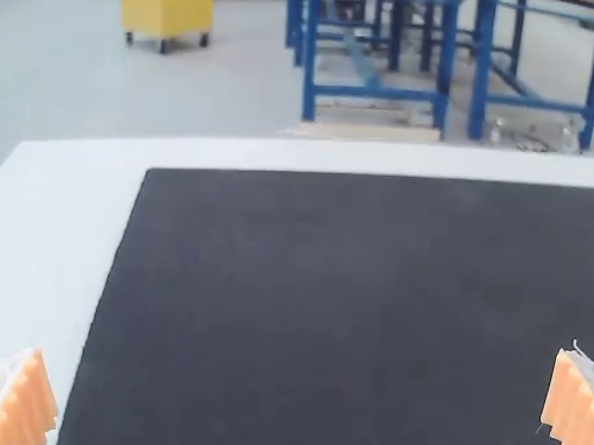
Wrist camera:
Could you work out the distance between the spot at (77, 260) and the spot at (366, 90)? Give it in cm. No need to be exact. Number only. Answer: 276
Tell me if the spot at (178, 157) is beyond 200cm from the camera. (yes/no) Answer: no
What distance is the spot at (77, 260) from the camera at? Give it in cm. No need to be exact. Number only. Answer: 75
Give me the direct distance from the spot at (519, 436) to the spot at (253, 67). Give it in cm. No need to be exact. Number only. Answer: 405
Tell me how far into the scene the spot at (253, 67) sits, measured from the camera. Give it in cm. No need to be exact. Number only. Answer: 434
How far away does the spot at (31, 100) sit from the point where this was shot? Give it in cm. No need to be exact. Number only. Answer: 372
Figure out whether the spot at (231, 160) or the spot at (519, 436) is nearer the camera. Answer: spot at (519, 436)
